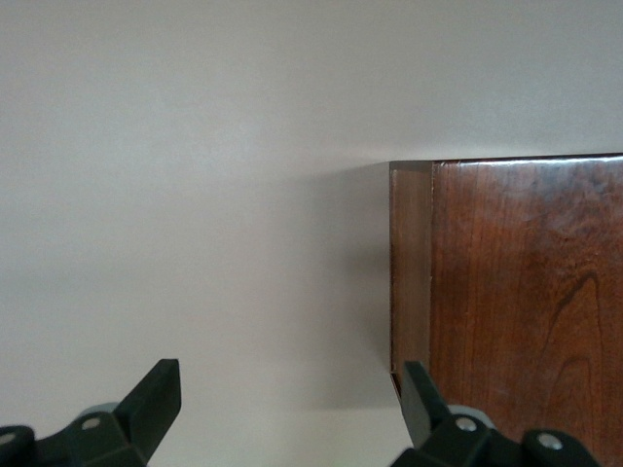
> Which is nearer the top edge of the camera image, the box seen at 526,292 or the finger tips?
the box seen at 526,292
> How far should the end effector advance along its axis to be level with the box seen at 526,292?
approx. 0.210 m
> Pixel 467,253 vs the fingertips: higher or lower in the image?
higher
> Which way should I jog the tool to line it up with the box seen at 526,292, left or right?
right
